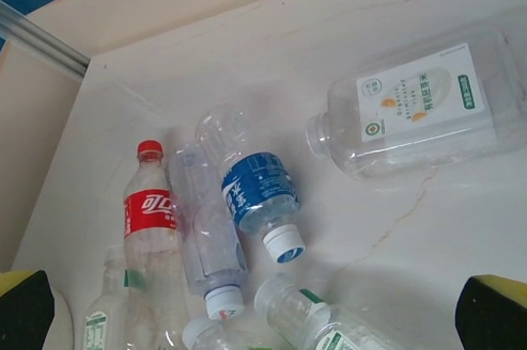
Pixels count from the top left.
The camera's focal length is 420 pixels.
Q1. Reading the image line by line, starting at the top like a page of text, which of the flat bottle at pixel (421, 100) or the blue bottle at pixel (259, 192) comes earlier?
A1. The flat bottle.

Q2. From the camera's view, which side of the red bottle at pixel (149, 206) should you push, left or right, to slide it toward the blue bottle at pixel (259, 192)?
A2. Left.

Q3. Is a small rightward camera yaw a good way to centre the flat bottle at pixel (421, 100)?
A3. Yes.

Q4. From the viewpoint of someone looking out from the camera, is the red bottle at pixel (149, 206) on their left or right?
A4. Left.

Q5. As the camera sees it, on which side, left or right, is the flat bottle at pixel (421, 100) free to be touched without a sideways swipe also catching the blue bottle at pixel (259, 192)?
A5. Right.

Q6. Cropping away the upper part of the picture bit by bit, which of the flat bottle at pixel (421, 100) or the blue bottle at pixel (259, 192) is the last to remain?
A6. The blue bottle.

